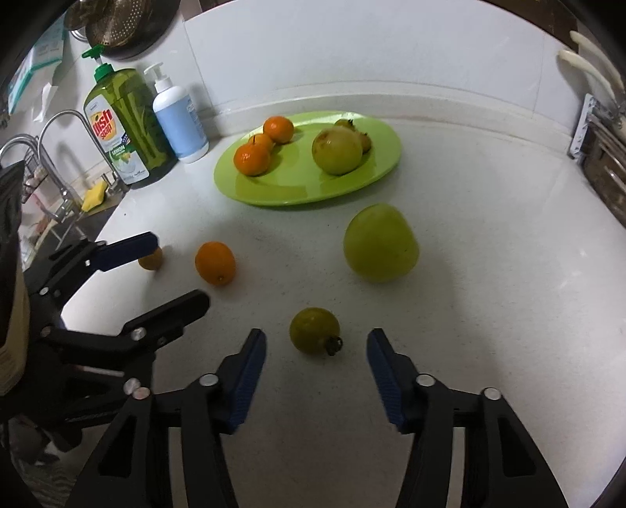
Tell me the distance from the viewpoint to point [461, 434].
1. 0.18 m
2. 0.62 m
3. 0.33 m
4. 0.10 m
4
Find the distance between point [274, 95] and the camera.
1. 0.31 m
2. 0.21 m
1
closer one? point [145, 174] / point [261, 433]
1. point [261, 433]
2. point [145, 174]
1
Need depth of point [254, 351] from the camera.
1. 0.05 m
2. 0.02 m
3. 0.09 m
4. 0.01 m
3
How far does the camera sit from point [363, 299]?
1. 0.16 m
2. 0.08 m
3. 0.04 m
1
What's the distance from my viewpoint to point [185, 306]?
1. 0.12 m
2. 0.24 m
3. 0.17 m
1
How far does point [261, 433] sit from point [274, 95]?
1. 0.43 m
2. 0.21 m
1
